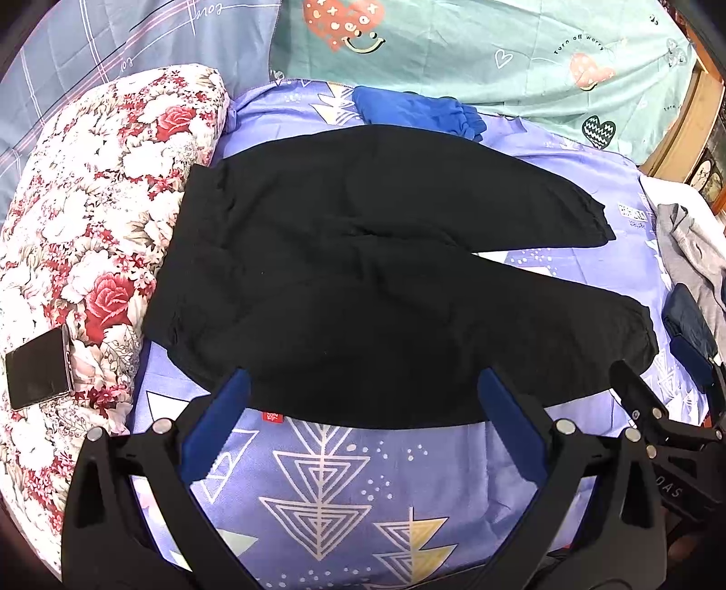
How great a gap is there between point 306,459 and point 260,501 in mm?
66

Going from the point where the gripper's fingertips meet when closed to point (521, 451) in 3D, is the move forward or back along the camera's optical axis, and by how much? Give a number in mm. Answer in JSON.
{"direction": "back", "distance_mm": 54}

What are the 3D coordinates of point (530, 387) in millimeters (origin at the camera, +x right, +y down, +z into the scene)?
(178, 101, 249)

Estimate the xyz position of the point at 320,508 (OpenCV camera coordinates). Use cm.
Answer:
(-3.9, 19.4, 19.6)

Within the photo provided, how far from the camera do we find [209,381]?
0.23 meters

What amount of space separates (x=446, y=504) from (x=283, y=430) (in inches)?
6.71

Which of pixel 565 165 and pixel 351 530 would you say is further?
pixel 565 165

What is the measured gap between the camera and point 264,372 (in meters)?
0.23

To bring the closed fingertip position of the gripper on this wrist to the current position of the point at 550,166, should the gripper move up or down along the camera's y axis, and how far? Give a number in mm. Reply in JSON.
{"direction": "up", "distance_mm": 293}

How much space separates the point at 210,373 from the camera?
227mm

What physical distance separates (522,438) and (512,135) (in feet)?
1.91

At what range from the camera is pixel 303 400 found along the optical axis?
23.3 centimetres

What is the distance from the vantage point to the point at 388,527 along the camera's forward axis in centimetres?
18.6

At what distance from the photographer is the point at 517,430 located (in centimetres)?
8.3

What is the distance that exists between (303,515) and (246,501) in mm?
56

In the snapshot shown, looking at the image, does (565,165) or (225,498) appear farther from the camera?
(565,165)

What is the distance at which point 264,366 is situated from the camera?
23.2 cm

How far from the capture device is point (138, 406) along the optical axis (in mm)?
224

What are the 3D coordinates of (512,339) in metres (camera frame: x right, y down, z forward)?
(0.159, 0.050, 0.269)

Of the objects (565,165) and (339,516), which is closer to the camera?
(339,516)

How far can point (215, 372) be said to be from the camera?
0.23 meters

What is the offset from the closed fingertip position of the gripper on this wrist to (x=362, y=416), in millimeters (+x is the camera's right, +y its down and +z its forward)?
(-1, 75, 102)

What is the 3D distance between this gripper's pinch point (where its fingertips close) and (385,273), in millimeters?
156

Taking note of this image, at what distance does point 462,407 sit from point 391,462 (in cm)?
8.4

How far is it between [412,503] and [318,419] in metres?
0.12
